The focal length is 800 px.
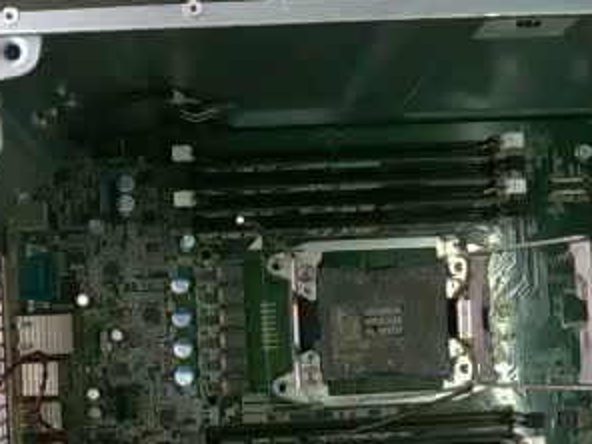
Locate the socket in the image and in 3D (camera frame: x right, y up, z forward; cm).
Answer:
(387, 323), at (4.1, -4.7, 36.5)

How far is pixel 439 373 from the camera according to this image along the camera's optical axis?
1.191ft

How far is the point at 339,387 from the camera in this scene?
1.178ft

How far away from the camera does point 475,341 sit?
1.188 ft

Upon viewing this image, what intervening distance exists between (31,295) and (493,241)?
21.2 cm

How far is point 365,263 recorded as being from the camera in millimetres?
368

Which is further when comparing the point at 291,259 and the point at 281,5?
the point at 291,259

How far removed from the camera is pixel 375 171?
1.227ft

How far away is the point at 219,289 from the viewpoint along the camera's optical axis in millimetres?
356

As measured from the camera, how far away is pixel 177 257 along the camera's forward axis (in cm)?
36.0

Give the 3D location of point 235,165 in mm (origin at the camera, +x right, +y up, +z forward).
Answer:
(-28, 25, 367)

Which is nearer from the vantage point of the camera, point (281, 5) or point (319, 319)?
point (281, 5)

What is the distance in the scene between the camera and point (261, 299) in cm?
36.2

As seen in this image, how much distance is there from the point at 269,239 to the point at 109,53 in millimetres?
144

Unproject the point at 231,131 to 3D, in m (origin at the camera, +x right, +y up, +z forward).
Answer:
(-0.030, 0.041, 0.370)

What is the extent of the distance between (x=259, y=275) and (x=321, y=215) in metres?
0.040

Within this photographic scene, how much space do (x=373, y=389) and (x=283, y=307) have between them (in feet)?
0.182
